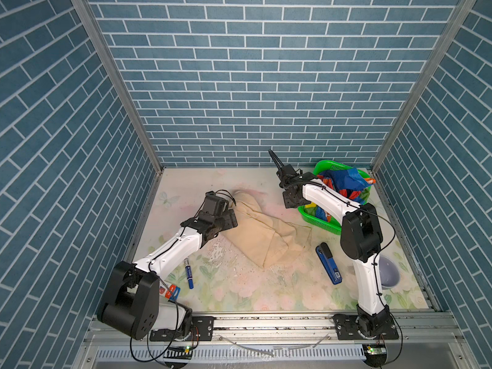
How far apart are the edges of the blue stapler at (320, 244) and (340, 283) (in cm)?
15.3
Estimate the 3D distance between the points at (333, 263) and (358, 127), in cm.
65.3
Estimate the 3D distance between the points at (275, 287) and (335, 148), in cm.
75.3
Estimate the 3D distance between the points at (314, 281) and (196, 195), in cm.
67.0
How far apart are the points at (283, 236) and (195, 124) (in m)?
0.653
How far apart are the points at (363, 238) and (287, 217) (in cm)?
48.0
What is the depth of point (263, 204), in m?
1.101
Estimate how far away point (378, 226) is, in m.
0.589
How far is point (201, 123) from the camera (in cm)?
106.0
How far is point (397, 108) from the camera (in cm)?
101.4
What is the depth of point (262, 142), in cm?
116.4
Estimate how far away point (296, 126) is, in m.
1.085
